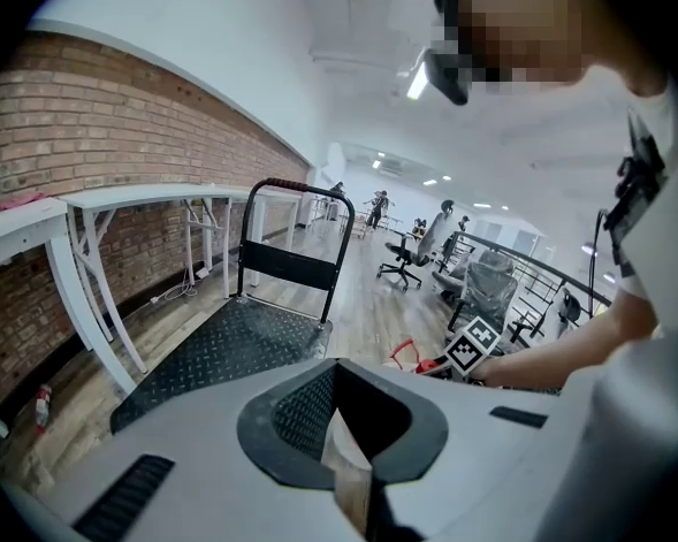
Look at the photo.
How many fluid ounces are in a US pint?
16 fluid ounces
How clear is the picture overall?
It's brightly lit but a bit soft, with strong wide-angle distortion and dark corners.
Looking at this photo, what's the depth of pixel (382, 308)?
60.8 inches
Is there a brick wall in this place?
Yes, on the left
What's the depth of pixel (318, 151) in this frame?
124.1 inches
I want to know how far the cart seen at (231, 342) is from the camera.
24.8 inches
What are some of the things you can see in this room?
Tables, office chairs, a platform cart, people
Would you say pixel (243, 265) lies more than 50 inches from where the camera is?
no
